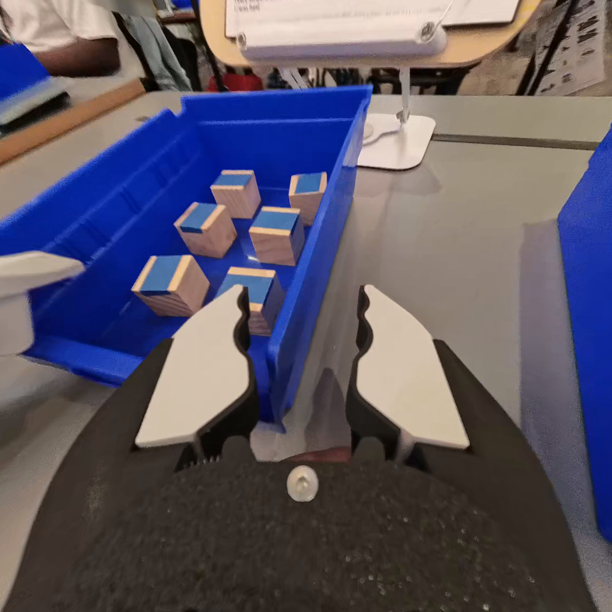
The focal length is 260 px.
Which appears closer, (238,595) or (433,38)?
(238,595)

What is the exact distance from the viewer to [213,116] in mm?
293

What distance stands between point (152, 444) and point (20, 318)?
0.566 ft

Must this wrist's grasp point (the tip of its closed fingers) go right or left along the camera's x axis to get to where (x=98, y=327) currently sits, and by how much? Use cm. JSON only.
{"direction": "left", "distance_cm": 18.0}

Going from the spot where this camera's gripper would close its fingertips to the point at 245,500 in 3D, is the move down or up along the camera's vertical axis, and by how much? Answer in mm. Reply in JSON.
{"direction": "down", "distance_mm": 45}

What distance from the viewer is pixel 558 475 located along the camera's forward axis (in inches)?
5.57

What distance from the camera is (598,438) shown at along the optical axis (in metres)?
0.141

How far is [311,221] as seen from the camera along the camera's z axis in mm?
283

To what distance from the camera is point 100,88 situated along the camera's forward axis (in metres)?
0.679

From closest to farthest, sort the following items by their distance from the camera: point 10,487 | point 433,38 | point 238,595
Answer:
point 238,595
point 10,487
point 433,38

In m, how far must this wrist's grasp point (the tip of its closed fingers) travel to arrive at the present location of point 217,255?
0.163

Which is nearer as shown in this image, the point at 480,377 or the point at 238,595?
the point at 238,595

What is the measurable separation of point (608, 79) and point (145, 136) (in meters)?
3.491

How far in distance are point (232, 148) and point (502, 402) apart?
36.5cm

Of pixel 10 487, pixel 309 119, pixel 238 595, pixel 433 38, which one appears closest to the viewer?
pixel 238 595

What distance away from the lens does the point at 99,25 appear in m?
0.853

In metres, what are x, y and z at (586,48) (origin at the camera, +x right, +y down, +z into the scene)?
(1.505, -1.377, 1.376)

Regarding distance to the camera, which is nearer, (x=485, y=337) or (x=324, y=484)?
(x=324, y=484)

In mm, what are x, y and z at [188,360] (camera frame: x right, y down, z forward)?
(-37, 17, 81)

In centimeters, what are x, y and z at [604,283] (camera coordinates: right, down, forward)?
(19.0, -1.4, 16.3)

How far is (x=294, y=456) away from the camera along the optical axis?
161 millimetres

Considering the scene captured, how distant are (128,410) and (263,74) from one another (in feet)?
13.939

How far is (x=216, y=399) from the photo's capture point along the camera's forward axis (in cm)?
6.9

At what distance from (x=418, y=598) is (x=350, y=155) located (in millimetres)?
224

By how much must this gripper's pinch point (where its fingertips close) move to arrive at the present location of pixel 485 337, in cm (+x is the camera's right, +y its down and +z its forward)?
(13.5, 3.3, 4.9)

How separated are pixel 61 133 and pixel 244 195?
63.5 centimetres

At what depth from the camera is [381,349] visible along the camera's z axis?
0.284 feet
